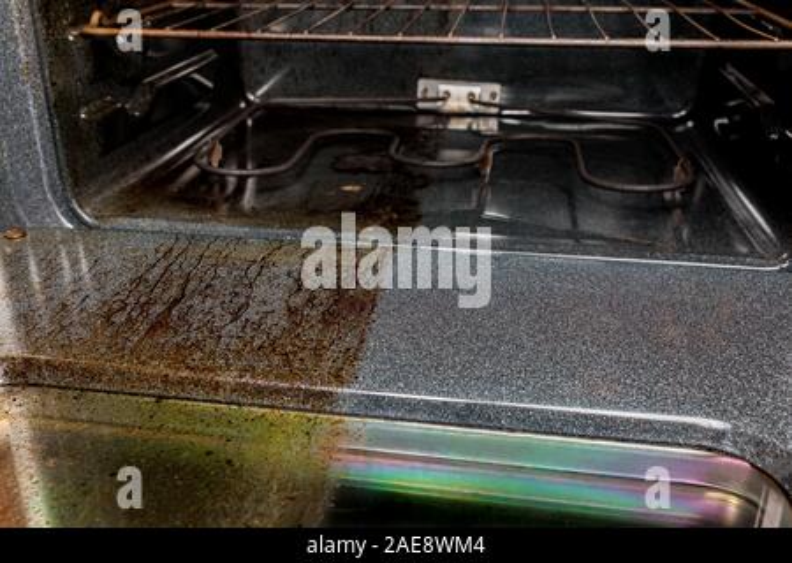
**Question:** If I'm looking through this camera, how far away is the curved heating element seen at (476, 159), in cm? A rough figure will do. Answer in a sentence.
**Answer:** I'd say 101 centimetres.

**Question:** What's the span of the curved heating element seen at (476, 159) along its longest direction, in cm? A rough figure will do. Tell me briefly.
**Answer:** Looks like 46 centimetres.

